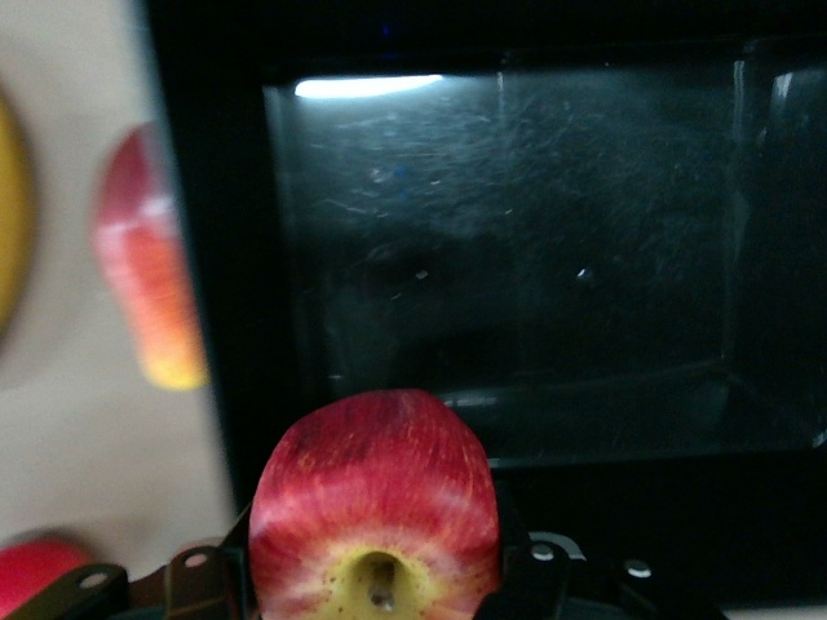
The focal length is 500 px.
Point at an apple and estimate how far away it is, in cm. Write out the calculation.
Position in the image: (375, 510)
Edge pixels: (253, 504), (496, 504)
Span in the image = 496 - 253 = 243 px
Actual span ≈ 5.8 cm
Depth = focal length * actual span / span in the image = 500 * 5.8 / 243 = 11.9 cm
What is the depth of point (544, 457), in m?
0.291
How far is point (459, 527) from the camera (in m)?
0.114
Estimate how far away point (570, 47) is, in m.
0.226
